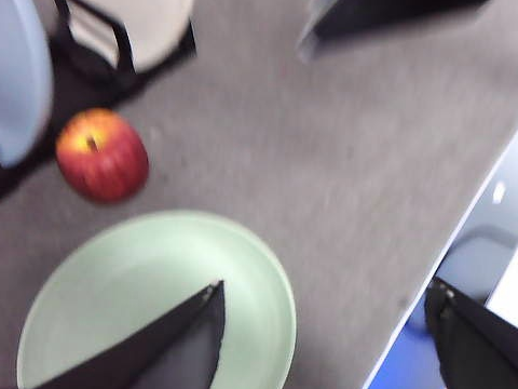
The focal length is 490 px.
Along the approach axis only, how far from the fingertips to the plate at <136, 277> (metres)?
Something like 0.250 metres.

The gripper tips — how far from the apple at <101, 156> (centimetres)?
33.6 centimetres away.

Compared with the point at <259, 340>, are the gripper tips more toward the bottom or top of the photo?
The gripper tips are nearer the top of the photo than the point at <259, 340>.

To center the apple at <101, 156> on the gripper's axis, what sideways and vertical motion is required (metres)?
Go 0.186 metres left and 0.039 metres down.

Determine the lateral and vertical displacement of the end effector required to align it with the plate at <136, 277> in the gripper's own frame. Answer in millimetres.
It's 161 millimetres left and 137 millimetres down.

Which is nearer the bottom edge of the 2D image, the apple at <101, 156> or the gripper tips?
The gripper tips are closer to the bottom edge than the apple at <101, 156>.

